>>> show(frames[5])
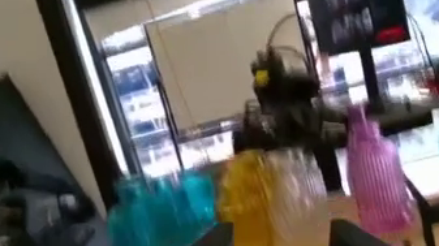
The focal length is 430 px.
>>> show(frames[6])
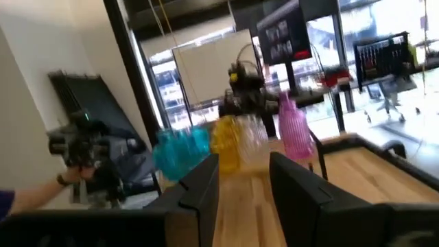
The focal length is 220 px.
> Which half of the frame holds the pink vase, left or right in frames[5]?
right
